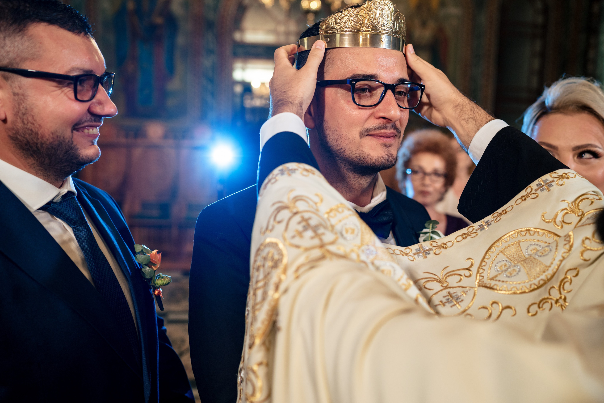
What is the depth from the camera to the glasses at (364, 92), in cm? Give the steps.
Edge pixels: (316, 83), (423, 92)
Physical size across the view ~ 17.3 cm
Size in pixels = sqrt((423 - 316)**2 + (92 - 83)**2) = 107 px
Focal length ~ 590 px
Depth = focal length * physical size / size in pixels = 590 * 17.3 / 107 = 95.4 cm
